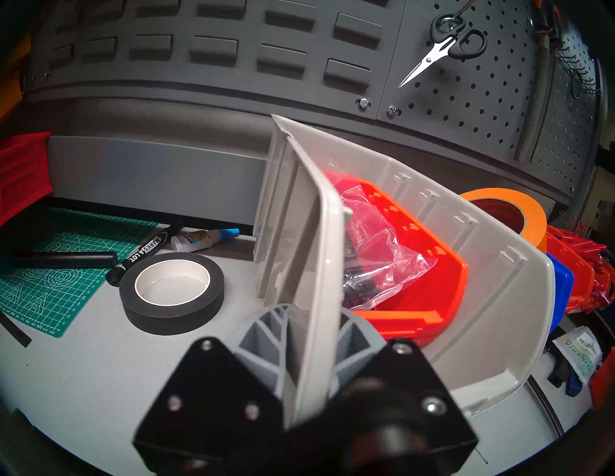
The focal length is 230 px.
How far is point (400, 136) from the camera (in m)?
0.28
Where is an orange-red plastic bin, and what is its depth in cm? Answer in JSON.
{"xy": [445, 283], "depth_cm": 15.2}
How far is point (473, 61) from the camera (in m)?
0.23
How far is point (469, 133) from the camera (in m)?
0.28
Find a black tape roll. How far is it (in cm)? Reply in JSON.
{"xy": [171, 319], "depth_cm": 20.7}
